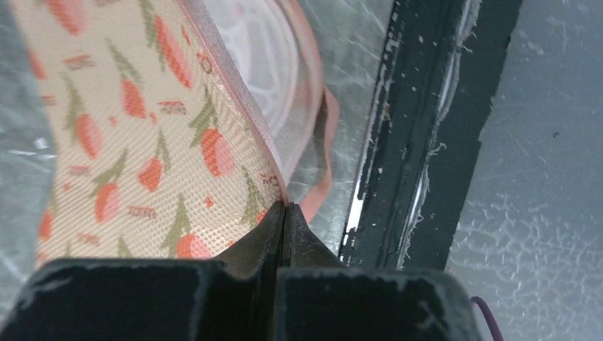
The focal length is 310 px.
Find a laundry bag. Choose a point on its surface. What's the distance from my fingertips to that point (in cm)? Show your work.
Where the fingertips would meet: pixel (287, 208), depth ≈ 14.9 cm
Laundry bag: pixel (178, 158), depth ≈ 20.4 cm
Forward = object depth − fingertip depth = 20.4 − 14.9 = 5.5 cm
Right of the fingertips ≈ -7.5 cm
Down from the fingertips ≈ -2.7 cm
Total distance = √(forward² + right² + down²) = √(5.5² + (-7.5)² + (-2.7)²) = 9.7 cm
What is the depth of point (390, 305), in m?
0.032
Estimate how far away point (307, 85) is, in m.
0.255
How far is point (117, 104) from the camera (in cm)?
21.8
